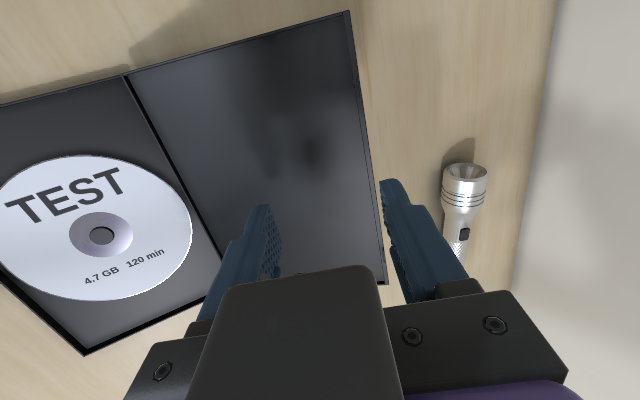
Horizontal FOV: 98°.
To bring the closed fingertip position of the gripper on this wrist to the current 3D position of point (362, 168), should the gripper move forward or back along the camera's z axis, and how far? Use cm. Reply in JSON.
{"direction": "forward", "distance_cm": 2.1}

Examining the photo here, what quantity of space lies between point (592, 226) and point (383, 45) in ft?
1.111

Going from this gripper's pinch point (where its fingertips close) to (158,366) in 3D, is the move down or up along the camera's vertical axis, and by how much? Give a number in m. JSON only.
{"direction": "down", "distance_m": 0.035}

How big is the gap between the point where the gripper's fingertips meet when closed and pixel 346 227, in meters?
0.051

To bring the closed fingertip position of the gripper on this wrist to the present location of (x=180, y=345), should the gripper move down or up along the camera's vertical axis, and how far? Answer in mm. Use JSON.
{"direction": "down", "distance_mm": 32}

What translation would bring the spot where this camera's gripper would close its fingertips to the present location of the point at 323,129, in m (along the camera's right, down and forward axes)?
(-0.002, -0.050, 0.011)

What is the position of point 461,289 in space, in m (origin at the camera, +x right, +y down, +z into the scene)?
(0.040, 0.025, 0.079)

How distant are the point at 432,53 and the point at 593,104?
0.192 meters

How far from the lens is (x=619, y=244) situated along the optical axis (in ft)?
1.049

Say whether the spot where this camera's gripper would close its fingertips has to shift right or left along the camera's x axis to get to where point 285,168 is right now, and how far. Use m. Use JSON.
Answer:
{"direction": "left", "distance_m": 0.028}

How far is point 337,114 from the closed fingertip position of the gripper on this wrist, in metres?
0.058

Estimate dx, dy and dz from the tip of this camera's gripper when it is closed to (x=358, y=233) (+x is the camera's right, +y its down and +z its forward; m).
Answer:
(0.024, 0.018, 0.049)

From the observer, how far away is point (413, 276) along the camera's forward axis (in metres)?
0.090

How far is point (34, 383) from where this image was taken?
0.234 metres

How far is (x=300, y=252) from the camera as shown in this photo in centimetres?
22.4

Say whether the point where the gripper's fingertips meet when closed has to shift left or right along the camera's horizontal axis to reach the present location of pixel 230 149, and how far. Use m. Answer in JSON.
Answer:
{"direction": "left", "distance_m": 0.064}

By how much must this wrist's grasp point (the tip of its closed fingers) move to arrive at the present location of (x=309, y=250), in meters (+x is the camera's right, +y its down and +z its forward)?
(-0.013, 0.033, 0.064)

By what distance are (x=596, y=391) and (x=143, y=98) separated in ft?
2.229

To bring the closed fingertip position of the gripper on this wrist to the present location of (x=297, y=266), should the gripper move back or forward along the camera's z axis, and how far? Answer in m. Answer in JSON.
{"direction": "forward", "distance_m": 0.075}

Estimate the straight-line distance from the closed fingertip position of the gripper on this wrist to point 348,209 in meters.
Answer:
0.042
